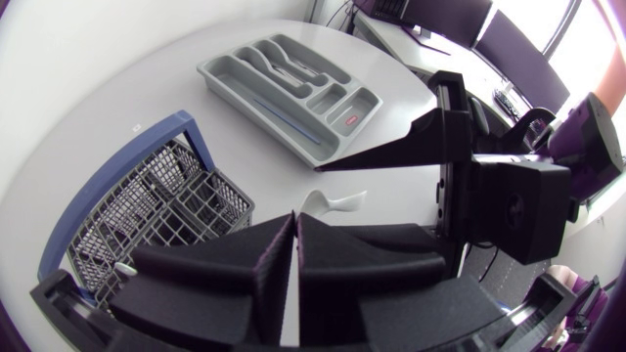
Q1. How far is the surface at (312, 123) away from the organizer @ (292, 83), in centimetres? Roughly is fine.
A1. Best guess: 13 centimetres.

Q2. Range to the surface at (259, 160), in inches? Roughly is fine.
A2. I'd estimate 15 inches.

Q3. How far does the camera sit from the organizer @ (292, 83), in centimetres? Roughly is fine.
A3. Maybe 49 centimetres.

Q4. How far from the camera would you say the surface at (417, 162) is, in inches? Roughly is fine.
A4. 4 inches.

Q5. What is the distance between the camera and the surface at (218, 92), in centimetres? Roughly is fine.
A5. The surface at (218, 92) sits about 44 centimetres away.

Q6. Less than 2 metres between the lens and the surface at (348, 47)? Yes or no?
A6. Yes

